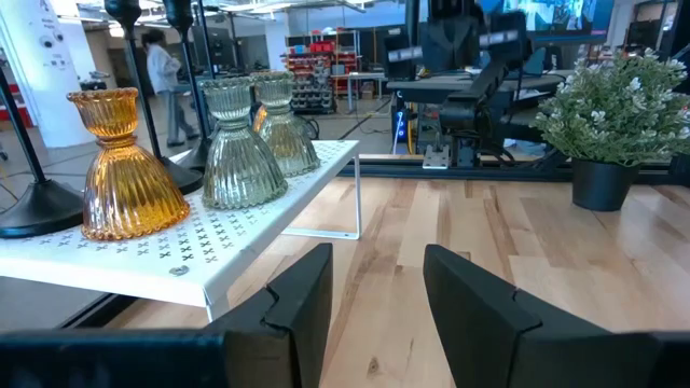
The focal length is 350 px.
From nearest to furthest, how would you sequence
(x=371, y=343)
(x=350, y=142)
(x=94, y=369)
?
1. (x=94, y=369)
2. (x=371, y=343)
3. (x=350, y=142)

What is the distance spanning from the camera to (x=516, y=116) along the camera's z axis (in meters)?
0.97

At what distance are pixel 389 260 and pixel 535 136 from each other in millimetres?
675

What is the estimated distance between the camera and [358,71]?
3967 mm

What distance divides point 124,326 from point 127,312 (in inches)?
0.93

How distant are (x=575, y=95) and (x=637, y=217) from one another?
0.671 feet

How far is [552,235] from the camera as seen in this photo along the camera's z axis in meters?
0.47

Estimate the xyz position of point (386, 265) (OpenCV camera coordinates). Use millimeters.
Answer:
(46, 82, 423)

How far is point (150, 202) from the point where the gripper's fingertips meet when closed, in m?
0.20

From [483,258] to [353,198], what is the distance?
27.2 cm

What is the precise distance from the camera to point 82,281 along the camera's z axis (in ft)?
0.68

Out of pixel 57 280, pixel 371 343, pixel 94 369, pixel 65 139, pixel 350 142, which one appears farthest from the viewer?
pixel 65 139

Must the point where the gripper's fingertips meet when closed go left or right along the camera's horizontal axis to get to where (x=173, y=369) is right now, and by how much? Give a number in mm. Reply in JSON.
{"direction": "left", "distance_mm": 28}

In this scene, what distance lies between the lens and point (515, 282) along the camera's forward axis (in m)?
0.38

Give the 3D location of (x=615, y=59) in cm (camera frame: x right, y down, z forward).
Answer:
(37.6, -19.4, 48.6)

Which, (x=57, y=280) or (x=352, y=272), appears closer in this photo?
(x=57, y=280)

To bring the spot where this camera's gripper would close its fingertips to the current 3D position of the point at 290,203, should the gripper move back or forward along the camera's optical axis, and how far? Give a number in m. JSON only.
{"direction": "forward", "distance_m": 0.160}

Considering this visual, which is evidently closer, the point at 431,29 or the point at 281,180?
the point at 281,180

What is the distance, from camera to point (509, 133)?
3.122ft

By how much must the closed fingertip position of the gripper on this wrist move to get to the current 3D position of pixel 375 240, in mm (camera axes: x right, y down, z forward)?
(28, 41, 378)

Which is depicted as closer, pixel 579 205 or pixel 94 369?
pixel 94 369

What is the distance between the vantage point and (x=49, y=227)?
0.25 meters

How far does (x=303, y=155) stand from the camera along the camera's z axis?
0.34m

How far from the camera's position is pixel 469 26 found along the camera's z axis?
0.45m

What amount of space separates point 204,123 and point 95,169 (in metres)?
0.15

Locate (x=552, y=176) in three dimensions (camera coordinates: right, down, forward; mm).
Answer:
(391, -41, 664)

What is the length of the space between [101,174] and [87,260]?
0.06m
